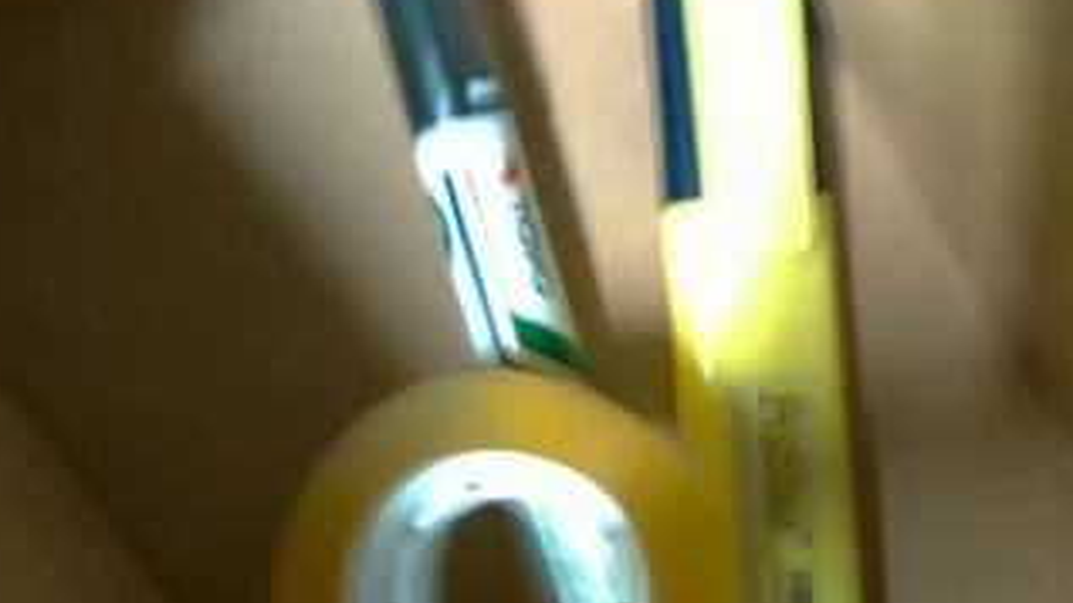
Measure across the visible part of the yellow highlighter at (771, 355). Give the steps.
True size: about 2.4 cm
Edge pixels: (674, 364), (839, 349)
Size in pixels = sqrt((839 - 674)^2 + (364 - 349)^2) = 166 px
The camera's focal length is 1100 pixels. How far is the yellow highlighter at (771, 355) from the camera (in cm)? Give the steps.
Distance from the camera = focal length * true size / size in pixels = 1100 * 2.4 / 166 = 15.9 cm
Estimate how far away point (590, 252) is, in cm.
16.8
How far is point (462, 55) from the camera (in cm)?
14.9
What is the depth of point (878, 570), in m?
0.18
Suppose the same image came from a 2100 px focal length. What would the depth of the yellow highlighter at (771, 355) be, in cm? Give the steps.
Distance from the camera = focal length * true size / size in pixels = 2100 * 2.4 / 166 = 30.4 cm
